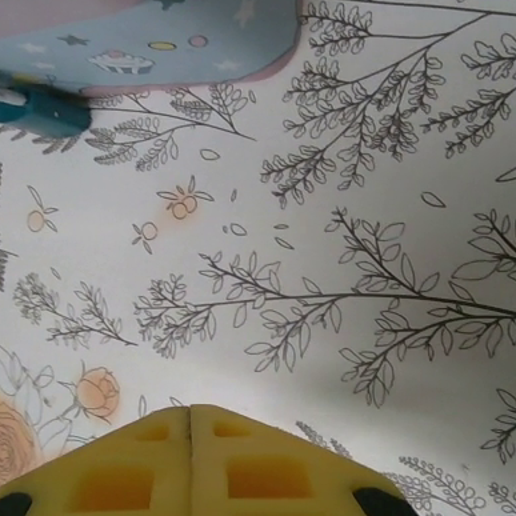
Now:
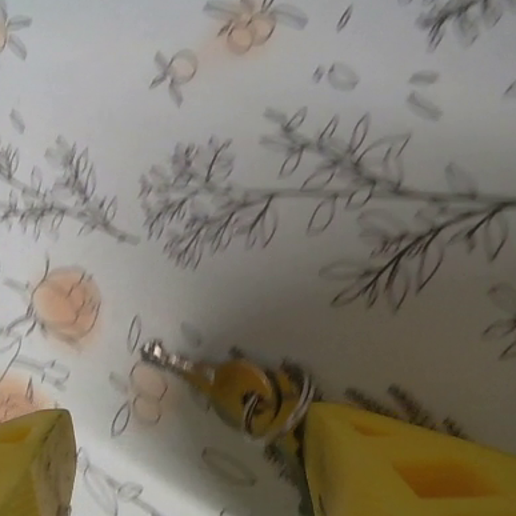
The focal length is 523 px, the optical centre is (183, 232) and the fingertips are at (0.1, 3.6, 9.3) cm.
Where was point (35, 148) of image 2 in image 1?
[67, 291]
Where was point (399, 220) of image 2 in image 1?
[283, 314]
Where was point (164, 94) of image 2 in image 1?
[141, 247]
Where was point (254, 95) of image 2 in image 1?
[191, 245]
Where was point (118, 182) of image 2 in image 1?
[120, 307]
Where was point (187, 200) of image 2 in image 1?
[162, 314]
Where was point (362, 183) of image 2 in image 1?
[258, 293]
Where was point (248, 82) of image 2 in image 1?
[187, 237]
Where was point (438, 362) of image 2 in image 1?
[320, 401]
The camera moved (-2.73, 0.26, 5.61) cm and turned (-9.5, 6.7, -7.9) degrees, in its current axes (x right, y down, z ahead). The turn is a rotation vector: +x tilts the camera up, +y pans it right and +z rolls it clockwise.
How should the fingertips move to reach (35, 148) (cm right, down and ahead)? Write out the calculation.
In image 1: (67, 291)
Lens distortion: small
Corrected for the turn = (67, 291) rotated by (9.5, -6.7, 7.9) degrees = (0, 183)
Parallax in x = 0 - 35 = -35 px
Pixels from centre = 0 - 183 = -183 px
Depth = (focal length * move right - pixels from centre * move ahead) / parallax = (523 * (-2.73) - (-183) * 5.61) / (-35) = (-1427.79 - (-1026.63)) / (-35) = -401.16 / (-35) = 11.5 cm
Right of the camera = (x - centre x) * depth / focal length = (35 - 183) * 11.5 / 523 = -3.3 cm
Down from the camera = (y - centre y) * depth / focal length = (148 - 232) * 11.5 / 523 = -1.8 cm
Offset = (right, down, depth) - fingertips = (-3.3, -1.8, 11.5) - (0.1, 3.6, 9.3) = (-3.4, -5.4, 2.2) cm
If I closed now, would that point be between the fingertips? no
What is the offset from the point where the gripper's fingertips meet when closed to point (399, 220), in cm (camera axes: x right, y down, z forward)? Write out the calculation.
In image 1: (283, 314)
Lens distortion: small
Corrected for the turn = (283, 314) rotated by (9.5, -6.7, 7.9) degrees = (214, 235)
Parallax in x = 214 - 399 = -185 px
Pixels from centre = 214 - 183 = 31 px
Depth = (focal length * move right - pixels from centre * move ahead) / parallax = (523 * (-2.73) - 31 * 5.61) / (-185) = (-1427.79 - 173.91) / (-185) = -1601.7 / (-185) = 8.7 cm
Right of the camera = (x - centre x) * depth / focal length = (399 - 183) * 8.7 / 523 = 3.6 cm
Down from the camera = (y - centre y) * depth / focal length = (220 - 232) * 8.7 / 523 = -0.2 cm
Offset = (right, down, depth) - fingertips = (3.6, -0.2, 8.7) - (0.1, 3.6, 9.3) = (3.5, -3.8, -0.6) cm
If I closed now, would that point be between the fingertips? no
